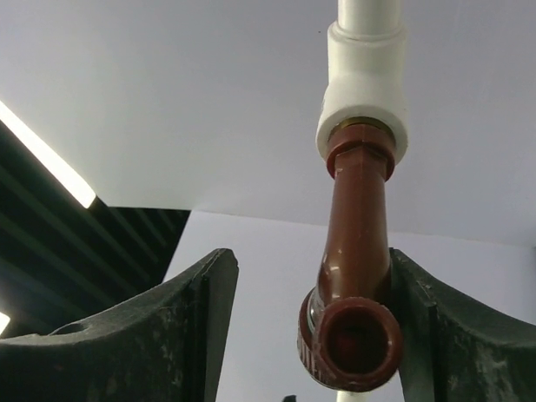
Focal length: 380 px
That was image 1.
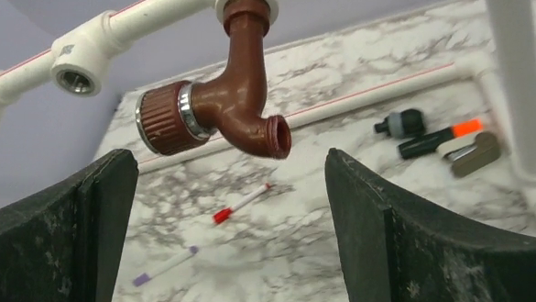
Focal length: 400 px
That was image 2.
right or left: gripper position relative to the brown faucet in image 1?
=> left
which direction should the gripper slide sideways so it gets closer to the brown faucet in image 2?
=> left
